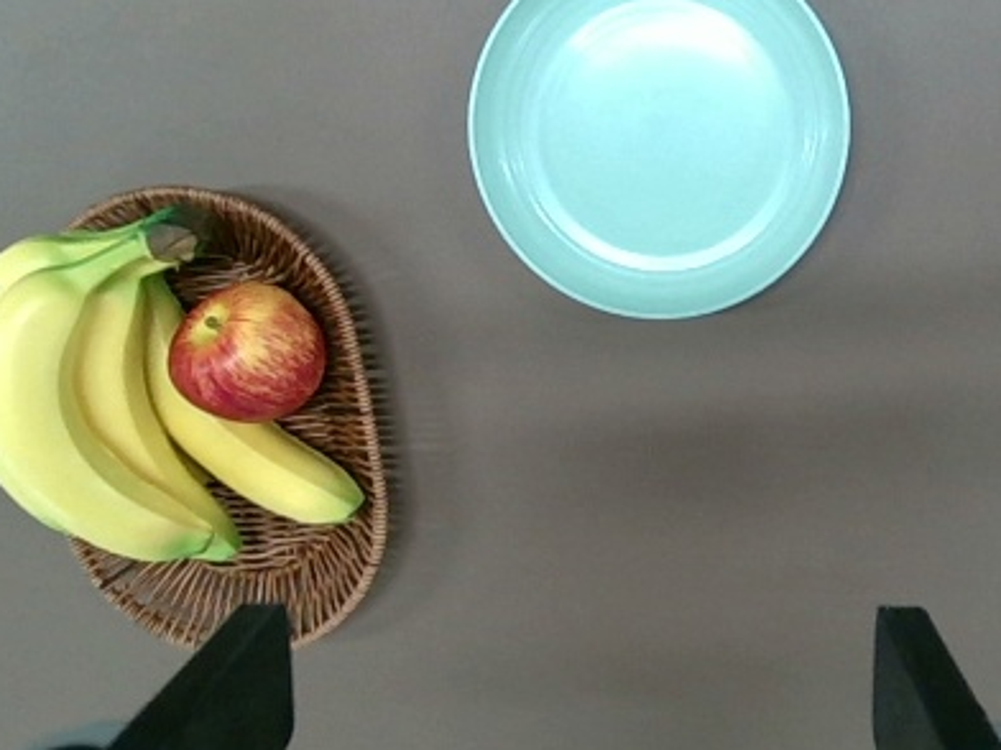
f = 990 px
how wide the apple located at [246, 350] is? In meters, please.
0.076 meters
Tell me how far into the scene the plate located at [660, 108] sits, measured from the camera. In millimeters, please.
527 millimeters
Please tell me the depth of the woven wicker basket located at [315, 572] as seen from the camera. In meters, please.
0.580 meters
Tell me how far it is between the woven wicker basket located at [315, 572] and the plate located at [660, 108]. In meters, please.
0.337 meters
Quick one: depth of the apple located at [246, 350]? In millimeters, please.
505 millimeters
